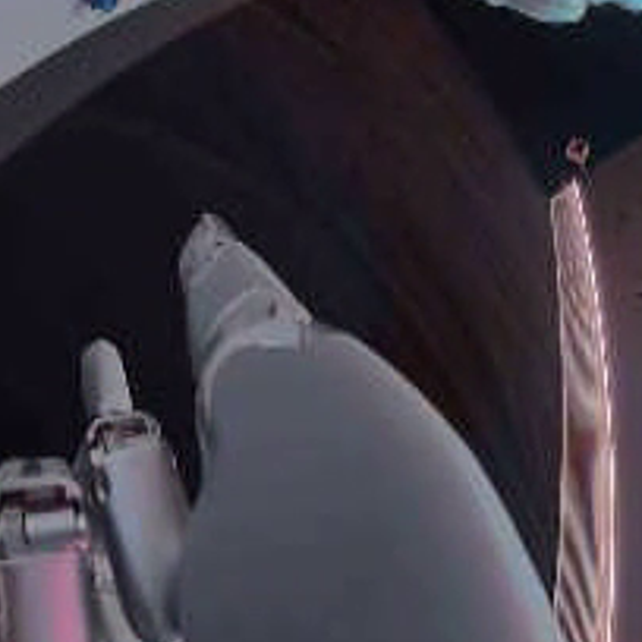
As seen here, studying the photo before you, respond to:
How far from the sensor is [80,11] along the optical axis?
0.787 ft

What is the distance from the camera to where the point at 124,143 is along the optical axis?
38.7 cm

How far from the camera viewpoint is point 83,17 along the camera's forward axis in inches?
9.78

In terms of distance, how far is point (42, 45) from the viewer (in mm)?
225
